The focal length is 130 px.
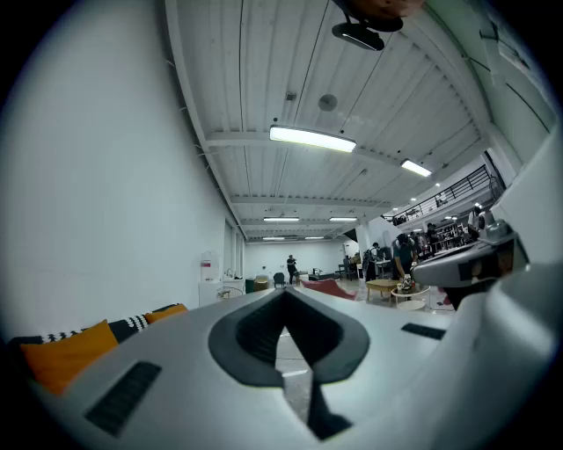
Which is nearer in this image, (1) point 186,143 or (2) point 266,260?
(1) point 186,143

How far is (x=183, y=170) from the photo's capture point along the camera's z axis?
132.2cm

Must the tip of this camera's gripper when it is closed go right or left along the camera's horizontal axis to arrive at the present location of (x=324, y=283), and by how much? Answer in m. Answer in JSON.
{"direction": "right", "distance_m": 0.474}

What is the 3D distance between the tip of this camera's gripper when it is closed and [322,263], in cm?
534.1

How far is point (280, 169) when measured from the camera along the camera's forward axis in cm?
249.3

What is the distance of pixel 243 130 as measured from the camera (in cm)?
159.7

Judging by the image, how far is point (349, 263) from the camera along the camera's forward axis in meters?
4.77

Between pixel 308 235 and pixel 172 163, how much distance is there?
4.71 m

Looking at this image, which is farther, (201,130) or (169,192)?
(201,130)

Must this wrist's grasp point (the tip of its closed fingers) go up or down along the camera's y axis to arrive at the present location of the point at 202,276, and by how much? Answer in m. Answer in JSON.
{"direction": "down", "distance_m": 0.731}

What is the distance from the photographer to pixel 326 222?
4.90 metres

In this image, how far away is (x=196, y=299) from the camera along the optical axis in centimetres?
153.0

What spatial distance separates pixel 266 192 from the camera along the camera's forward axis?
326.2cm

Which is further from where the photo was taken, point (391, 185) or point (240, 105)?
point (391, 185)

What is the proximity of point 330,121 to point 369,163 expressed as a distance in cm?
138.6

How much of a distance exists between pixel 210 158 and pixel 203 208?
0.82m

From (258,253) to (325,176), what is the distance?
12.038ft

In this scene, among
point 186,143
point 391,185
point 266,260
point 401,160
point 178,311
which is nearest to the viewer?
point 178,311

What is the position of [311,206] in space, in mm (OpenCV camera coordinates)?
(789, -545, 3757)

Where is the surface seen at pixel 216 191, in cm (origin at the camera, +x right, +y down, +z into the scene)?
(-147.7, -74.1, 267.2)

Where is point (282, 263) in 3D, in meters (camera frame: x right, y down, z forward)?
(-0.064, 1.488, 5.019)

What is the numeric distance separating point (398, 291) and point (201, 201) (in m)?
3.44

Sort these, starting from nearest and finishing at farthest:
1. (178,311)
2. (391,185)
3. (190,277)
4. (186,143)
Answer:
1. (178,311)
2. (186,143)
3. (190,277)
4. (391,185)

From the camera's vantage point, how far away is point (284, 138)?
56.26 inches

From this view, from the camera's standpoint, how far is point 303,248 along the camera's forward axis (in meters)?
5.20

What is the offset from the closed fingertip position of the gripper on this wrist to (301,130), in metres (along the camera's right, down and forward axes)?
(0.186, -1.148, 1.229)

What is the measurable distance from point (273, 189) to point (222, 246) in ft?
6.15
